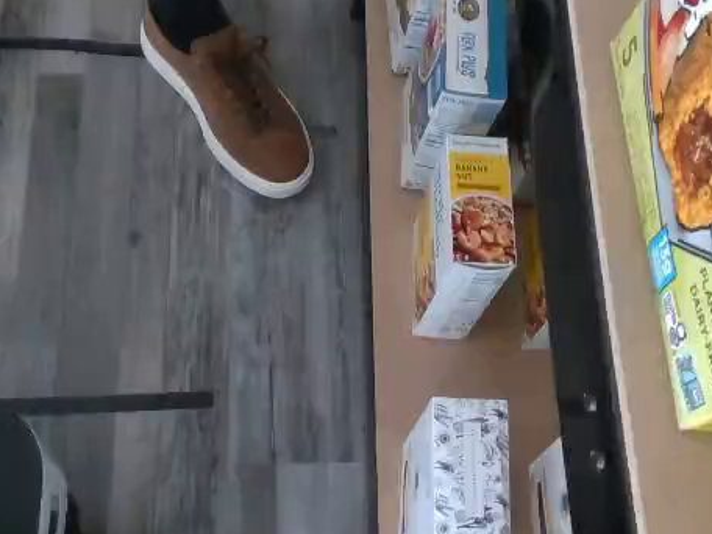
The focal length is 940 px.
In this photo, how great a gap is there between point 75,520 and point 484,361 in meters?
0.449

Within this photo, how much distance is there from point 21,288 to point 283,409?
0.322m

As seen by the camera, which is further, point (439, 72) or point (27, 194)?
point (27, 194)

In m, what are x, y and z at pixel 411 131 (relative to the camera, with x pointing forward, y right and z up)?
(0.956, 0.056, 0.137)

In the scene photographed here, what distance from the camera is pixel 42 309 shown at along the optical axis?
1.041m

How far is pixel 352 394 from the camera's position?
3.352 feet

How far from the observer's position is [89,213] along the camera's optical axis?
1079 mm

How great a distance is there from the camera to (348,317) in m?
1.050

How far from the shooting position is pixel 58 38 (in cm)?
115.8

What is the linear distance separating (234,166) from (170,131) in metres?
0.116

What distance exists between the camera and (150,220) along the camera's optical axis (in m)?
1.078

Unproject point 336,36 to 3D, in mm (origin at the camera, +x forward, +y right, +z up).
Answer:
(1172, -24, 286)

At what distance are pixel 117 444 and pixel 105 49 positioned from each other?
47.9 centimetres

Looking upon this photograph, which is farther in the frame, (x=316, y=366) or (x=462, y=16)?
(x=316, y=366)

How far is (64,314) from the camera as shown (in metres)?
1.040

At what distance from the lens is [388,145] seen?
1.018m

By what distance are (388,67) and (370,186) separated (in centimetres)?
14.4

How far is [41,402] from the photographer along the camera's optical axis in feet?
3.312

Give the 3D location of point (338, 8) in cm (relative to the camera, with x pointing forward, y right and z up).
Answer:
(118.8, -2.3, 32.6)

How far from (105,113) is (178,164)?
0.111 meters
